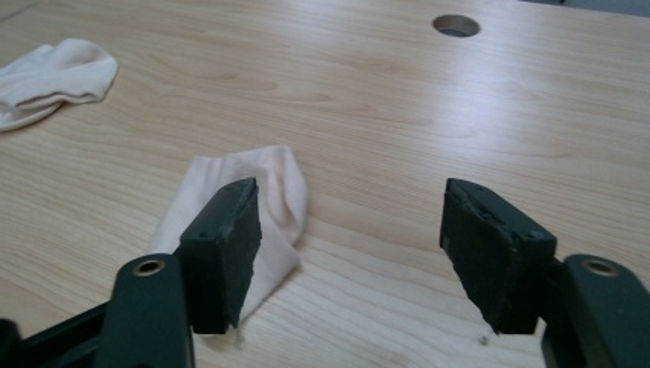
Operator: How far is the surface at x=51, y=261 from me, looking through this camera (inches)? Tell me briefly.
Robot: From the lens, the surface at x=51, y=261 is about 7.5 inches away.
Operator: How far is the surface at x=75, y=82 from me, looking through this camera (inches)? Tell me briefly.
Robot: From the lens, the surface at x=75, y=82 is about 11.1 inches away.
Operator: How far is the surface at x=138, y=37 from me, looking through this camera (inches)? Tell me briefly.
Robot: From the lens, the surface at x=138, y=37 is about 13.6 inches away.
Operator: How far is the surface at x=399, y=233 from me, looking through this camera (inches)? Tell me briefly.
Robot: From the lens, the surface at x=399, y=233 is about 7.9 inches away.
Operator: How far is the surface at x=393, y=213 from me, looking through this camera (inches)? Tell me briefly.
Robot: From the lens, the surface at x=393, y=213 is about 8.2 inches away.
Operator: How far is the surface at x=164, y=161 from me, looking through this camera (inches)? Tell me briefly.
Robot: From the lens, the surface at x=164, y=161 is about 9.4 inches away.
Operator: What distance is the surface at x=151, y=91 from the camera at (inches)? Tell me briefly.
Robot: From the viewpoint of this photo, the surface at x=151, y=91 is 11.4 inches away.
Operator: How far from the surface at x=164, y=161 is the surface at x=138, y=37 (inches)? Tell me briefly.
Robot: Taking depth into account, the surface at x=138, y=37 and the surface at x=164, y=161 are 7.6 inches apart.
